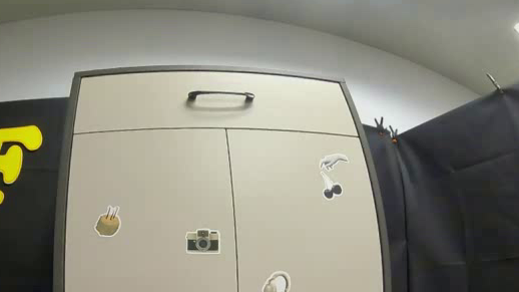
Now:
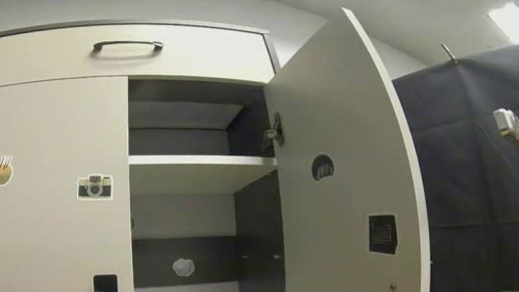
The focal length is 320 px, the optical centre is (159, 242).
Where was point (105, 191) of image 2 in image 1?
[213, 245]
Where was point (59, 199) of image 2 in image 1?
[168, 252]
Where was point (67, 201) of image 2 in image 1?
[176, 254]
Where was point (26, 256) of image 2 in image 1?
out of view
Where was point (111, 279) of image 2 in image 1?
out of view
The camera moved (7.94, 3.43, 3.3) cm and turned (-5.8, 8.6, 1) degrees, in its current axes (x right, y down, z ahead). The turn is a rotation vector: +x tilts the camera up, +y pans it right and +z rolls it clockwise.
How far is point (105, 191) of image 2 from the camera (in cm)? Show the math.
Same point in image 1: (213, 245)
Lens distortion: too large to triangulate
Depth by eye ≈ 41.6 cm
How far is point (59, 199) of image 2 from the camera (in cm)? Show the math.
Same point in image 1: (168, 252)
Lens distortion: too large to triangulate
Depth by eye ≈ 40.8 cm
